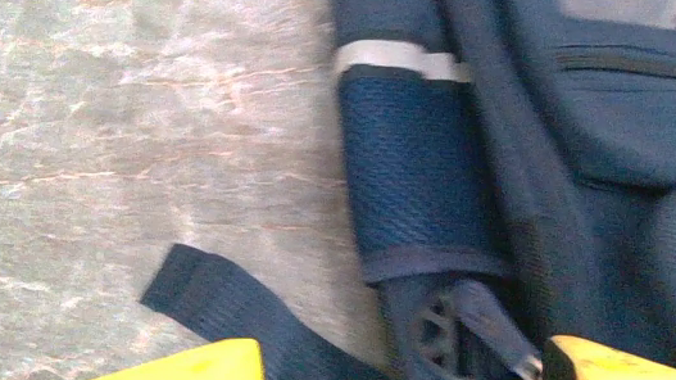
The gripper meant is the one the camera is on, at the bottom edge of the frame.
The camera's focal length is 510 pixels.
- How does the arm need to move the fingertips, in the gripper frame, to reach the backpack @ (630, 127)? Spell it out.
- Eight centimetres to the right, then one centimetre up, then nine centimetres forward
